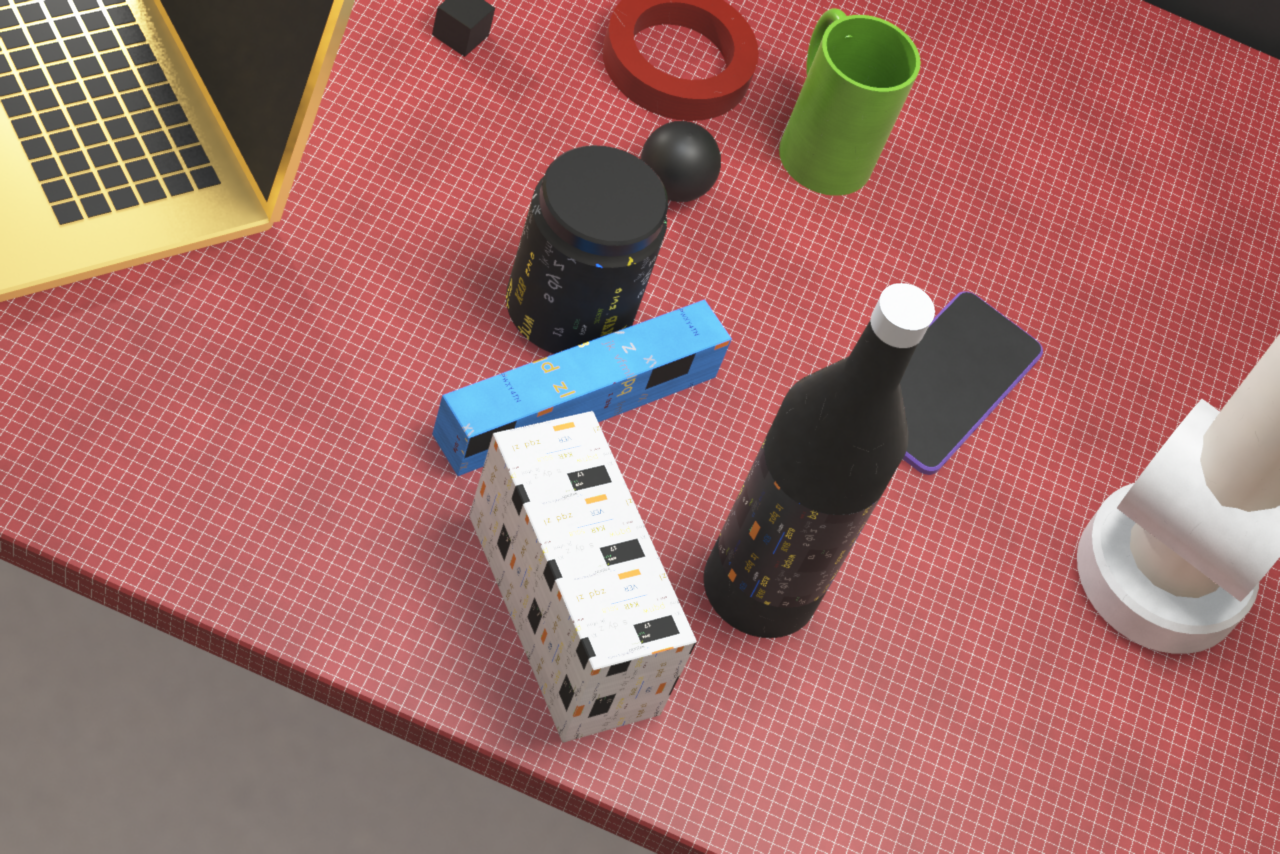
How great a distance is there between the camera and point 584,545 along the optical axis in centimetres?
132.5

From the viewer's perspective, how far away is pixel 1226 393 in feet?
5.333

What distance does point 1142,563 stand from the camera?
1.473m

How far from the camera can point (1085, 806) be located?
141.3 centimetres

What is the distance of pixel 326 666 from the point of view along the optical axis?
1354 millimetres

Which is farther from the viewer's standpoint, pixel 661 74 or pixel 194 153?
pixel 661 74

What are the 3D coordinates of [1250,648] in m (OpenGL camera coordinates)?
(0.404, -0.146, -1.507)

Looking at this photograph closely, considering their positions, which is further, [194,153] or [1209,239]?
[1209,239]

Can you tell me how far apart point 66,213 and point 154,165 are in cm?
7.2

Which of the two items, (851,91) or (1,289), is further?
(851,91)

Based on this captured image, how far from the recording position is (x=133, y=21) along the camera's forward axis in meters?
1.581

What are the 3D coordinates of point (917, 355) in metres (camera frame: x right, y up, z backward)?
(0.191, 0.049, -1.573)

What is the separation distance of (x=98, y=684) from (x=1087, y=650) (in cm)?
103.7

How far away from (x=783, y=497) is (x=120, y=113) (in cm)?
54.6

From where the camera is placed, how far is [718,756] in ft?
4.517

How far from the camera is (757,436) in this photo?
151.5 centimetres

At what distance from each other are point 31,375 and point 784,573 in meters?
0.484
